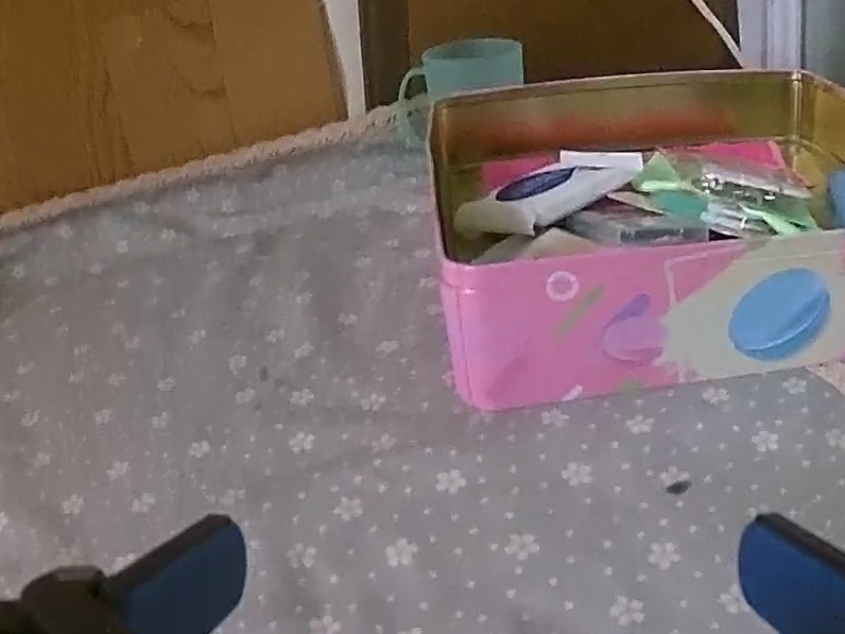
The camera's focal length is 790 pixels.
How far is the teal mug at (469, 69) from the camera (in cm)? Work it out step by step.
Real size ≈ 11.4 cm
Edge pixels: (399, 111), (518, 41)
Apparent size = √((518 − 399)² + (111 − 41)²) = 138 px
Depth = focal length × real size ÷ apparent size = 790 × 11.4 ÷ 138 = 65.3 cm
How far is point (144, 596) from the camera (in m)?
0.097
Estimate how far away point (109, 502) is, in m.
0.321
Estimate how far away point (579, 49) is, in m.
0.668
